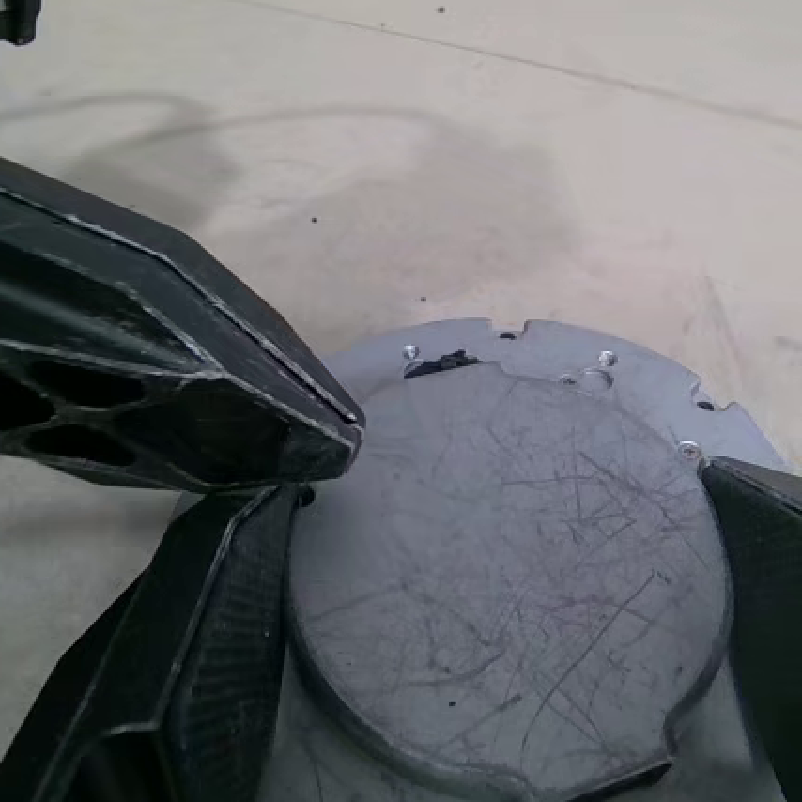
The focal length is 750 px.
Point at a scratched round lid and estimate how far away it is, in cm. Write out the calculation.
Location: (509, 581)
Opposite edges: (317, 490), (707, 682)
Size in pixels = sqrt((707 - 317)**2 + (682 - 490)**2) = 435 px
Actual size ~ 5.3 cm
Distance = focal length * actual size / size in pixels = 750 * 5.3 / 435 = 9.1 cm
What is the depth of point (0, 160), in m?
0.078
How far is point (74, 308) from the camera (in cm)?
7.1
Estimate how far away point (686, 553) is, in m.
0.093
